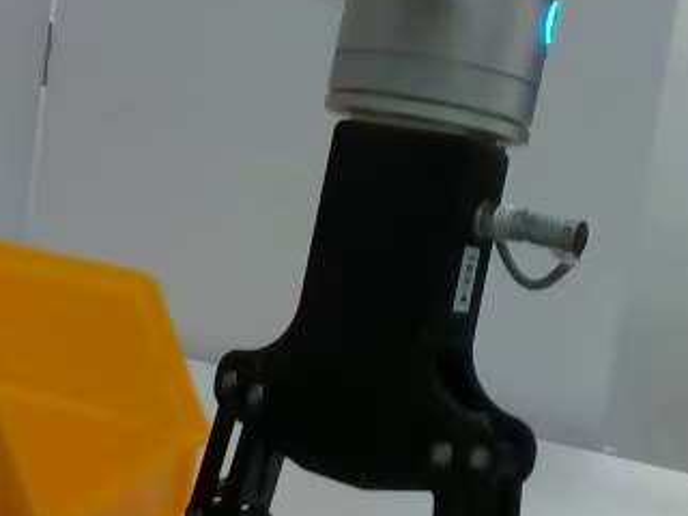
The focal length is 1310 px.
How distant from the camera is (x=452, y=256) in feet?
1.134

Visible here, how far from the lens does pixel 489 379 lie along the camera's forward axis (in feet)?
2.830

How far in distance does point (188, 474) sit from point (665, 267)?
226.2 cm

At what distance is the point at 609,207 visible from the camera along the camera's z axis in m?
0.832

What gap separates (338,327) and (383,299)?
0.015m

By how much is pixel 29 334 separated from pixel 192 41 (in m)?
0.369

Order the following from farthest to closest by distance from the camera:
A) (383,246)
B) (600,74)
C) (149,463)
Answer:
(600,74)
(149,463)
(383,246)

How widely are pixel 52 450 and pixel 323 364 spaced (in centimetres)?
22.5

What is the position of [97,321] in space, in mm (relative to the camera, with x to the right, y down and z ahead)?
(-102, 27, 540)

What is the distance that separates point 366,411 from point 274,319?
1.742ft

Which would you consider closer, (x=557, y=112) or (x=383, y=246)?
(x=383, y=246)

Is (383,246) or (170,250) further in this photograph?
(170,250)

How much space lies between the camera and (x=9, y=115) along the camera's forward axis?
0.862 metres

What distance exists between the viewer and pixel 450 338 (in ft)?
1.147

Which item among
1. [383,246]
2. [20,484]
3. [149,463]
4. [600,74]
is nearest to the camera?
[383,246]

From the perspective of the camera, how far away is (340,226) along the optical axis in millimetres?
355

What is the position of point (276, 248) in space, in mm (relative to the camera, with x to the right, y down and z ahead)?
(-45, -6, 875)

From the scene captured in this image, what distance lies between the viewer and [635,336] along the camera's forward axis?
2716 mm

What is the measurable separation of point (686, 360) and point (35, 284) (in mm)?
2301

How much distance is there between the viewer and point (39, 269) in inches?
21.45

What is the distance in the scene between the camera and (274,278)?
877 mm

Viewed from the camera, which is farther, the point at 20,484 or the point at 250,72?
the point at 250,72

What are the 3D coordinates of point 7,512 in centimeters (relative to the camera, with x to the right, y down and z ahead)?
(-10.6, 8.1, 41.3)
